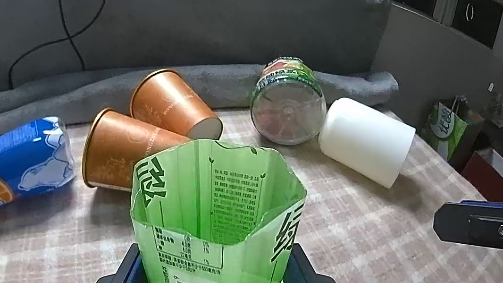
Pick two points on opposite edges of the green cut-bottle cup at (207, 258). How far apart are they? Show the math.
Physical size ≈ 4.8 cm
Endpoints: (139, 248), (284, 270)
Apparent size = √((284 - 139)² + (270 - 248)²) = 147 px
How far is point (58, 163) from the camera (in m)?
0.22
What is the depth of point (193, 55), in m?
0.37
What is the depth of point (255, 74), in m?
0.37
